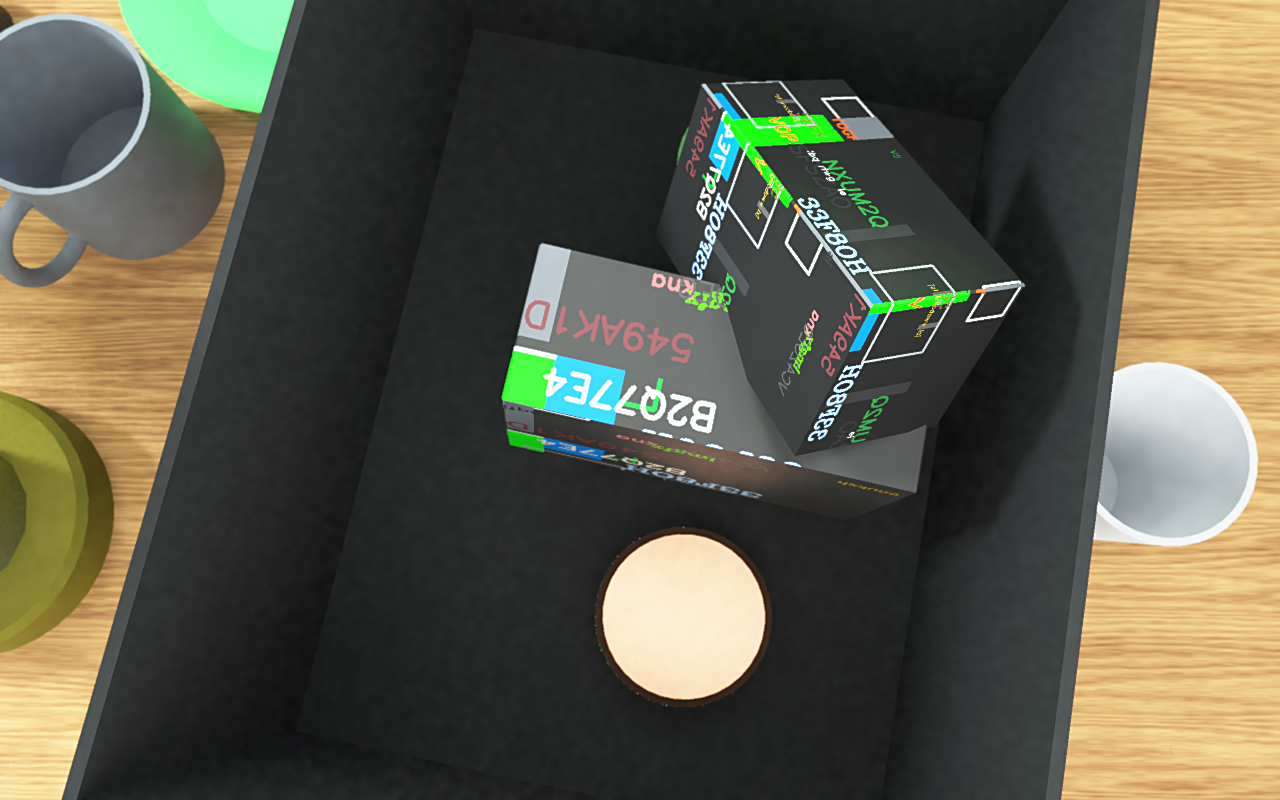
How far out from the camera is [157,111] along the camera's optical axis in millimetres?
529

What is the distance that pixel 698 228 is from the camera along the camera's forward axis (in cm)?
44.3

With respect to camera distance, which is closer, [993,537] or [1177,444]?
[993,537]

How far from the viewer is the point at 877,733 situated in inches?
21.70

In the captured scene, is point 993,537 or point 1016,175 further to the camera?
point 1016,175

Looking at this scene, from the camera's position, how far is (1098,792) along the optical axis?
548 mm

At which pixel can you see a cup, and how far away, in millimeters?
(1172, 458), 524 millimeters

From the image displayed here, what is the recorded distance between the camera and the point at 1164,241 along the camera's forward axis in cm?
60.4

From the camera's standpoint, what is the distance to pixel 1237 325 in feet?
1.95

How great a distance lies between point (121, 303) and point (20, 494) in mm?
117

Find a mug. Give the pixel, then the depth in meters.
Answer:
[80,130], 0.612 meters

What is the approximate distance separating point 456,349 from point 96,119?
0.794ft

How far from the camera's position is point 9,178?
546 millimetres

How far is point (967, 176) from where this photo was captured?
1.996 feet

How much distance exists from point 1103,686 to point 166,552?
44.4 centimetres

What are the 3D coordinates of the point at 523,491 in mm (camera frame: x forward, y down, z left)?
(576, 48, 60)

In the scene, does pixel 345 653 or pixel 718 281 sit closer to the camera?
pixel 718 281

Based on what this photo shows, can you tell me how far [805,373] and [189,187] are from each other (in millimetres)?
359

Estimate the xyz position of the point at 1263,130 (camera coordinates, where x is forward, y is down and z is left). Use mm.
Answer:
(616, -150, -346)
